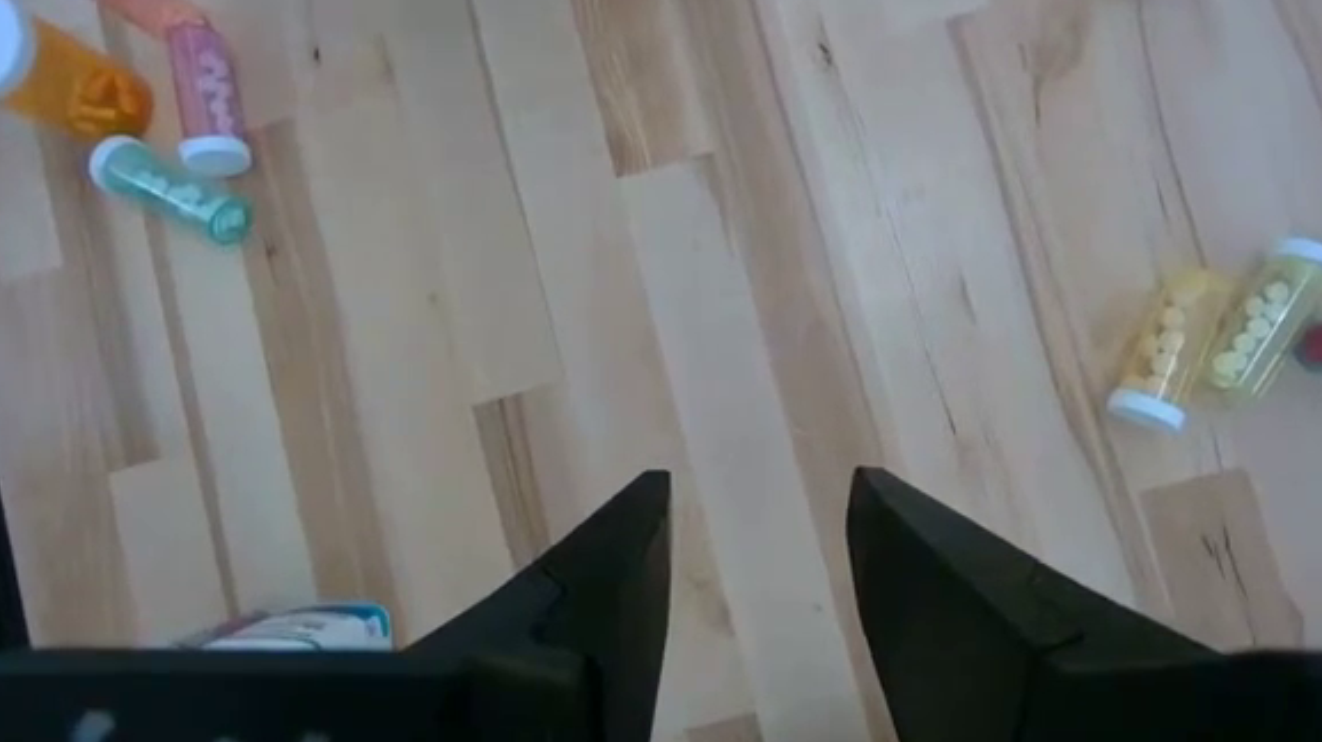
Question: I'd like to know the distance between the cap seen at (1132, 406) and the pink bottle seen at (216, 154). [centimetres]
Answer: 39.7 centimetres

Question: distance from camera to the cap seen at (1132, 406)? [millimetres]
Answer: 287 millimetres

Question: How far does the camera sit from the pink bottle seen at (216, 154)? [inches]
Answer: 12.6 inches

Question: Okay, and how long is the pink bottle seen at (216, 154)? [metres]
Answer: 0.073 metres

